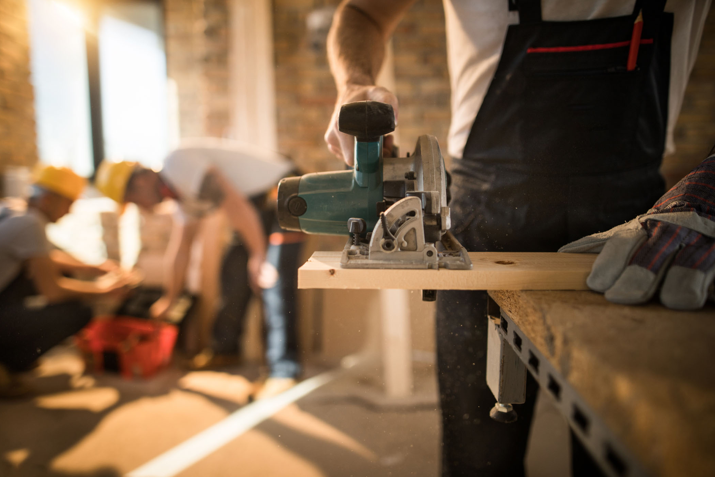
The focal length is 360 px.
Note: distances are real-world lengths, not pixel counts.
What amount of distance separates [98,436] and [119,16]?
3.48 m

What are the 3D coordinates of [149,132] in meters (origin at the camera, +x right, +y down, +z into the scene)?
(-1.87, -0.95, 3.19)

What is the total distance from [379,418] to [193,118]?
2.93m

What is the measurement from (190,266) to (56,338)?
868mm

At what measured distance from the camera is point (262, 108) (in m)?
2.14

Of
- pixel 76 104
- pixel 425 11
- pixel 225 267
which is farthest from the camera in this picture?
pixel 76 104

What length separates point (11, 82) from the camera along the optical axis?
99.3 inches

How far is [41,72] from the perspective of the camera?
2740 millimetres

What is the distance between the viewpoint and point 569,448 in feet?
5.67

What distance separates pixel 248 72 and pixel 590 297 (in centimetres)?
208

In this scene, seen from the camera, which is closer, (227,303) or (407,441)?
(407,441)

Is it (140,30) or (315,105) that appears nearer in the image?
(315,105)

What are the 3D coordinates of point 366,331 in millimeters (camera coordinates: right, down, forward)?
(51, 558, 2172)

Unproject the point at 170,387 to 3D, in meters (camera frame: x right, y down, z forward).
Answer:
(-1.12, 0.90, 2.15)

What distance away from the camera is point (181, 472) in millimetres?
1542

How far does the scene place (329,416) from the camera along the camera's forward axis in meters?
1.83

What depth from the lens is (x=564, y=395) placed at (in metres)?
0.45

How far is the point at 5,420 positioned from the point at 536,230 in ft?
8.50

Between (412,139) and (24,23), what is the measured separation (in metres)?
2.91

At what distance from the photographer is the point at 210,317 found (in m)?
2.52

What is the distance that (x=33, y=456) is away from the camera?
162cm

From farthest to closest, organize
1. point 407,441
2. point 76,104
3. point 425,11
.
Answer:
1. point 76,104
2. point 425,11
3. point 407,441

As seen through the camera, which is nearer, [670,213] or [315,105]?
[670,213]
